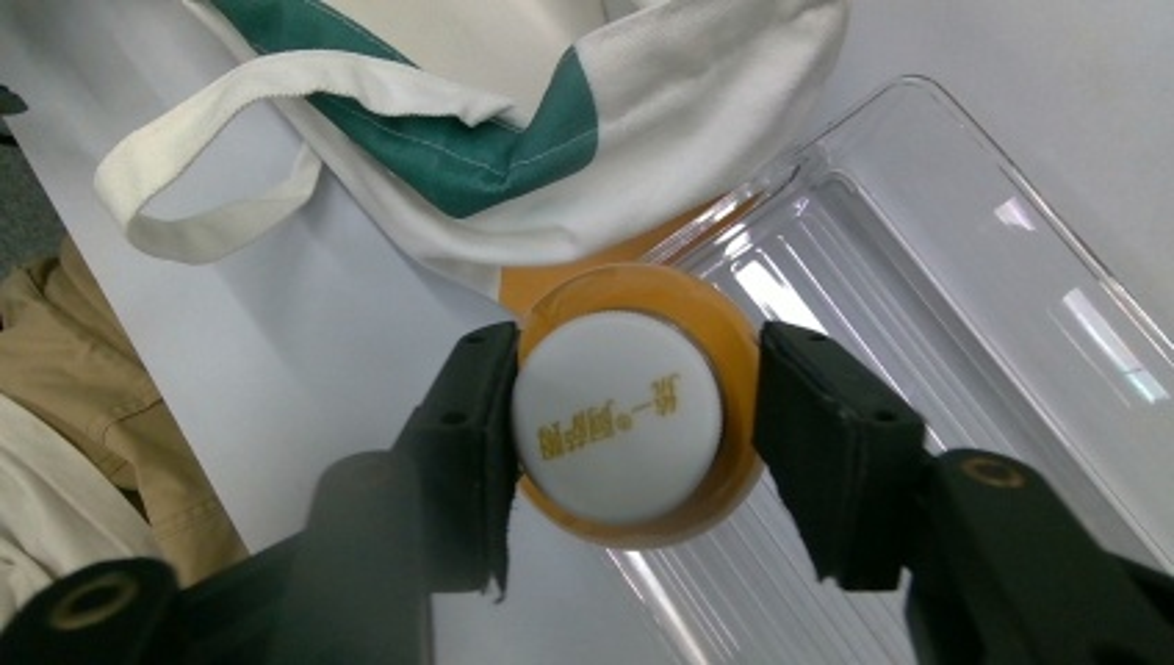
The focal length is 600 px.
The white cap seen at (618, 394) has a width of 2.5 centimeters.
